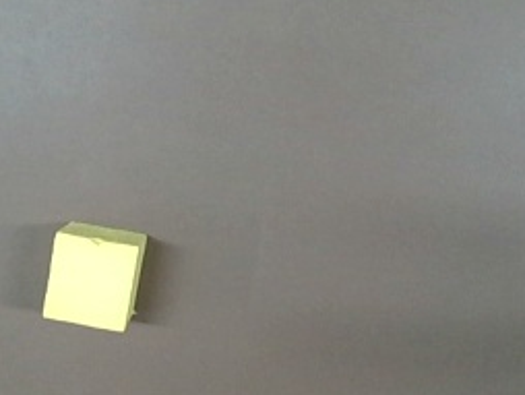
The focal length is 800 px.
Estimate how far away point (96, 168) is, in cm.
61.1
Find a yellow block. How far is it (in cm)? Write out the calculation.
Location: (98, 259)
Endpoints: (85, 325), (102, 228)
Size in pixels = sqrt((102 - 85)^2 + (325 - 228)^2) = 98 px
Physical size ≈ 7.1 cm
Distance = focal length * physical size / size in pixels = 800 * 7.1 / 98 = 58.0 cm
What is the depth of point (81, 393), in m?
0.636
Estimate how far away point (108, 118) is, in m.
0.606
